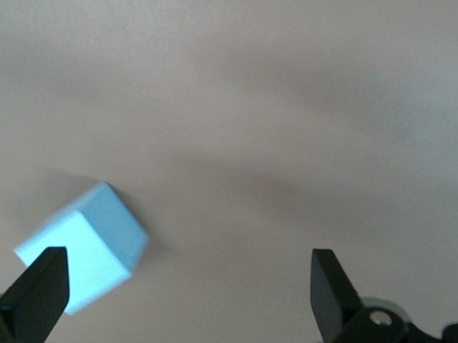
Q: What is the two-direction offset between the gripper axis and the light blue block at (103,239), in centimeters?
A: Left 6.8 cm; down 3.5 cm.
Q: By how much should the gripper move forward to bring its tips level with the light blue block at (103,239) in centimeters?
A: 12.3 cm.
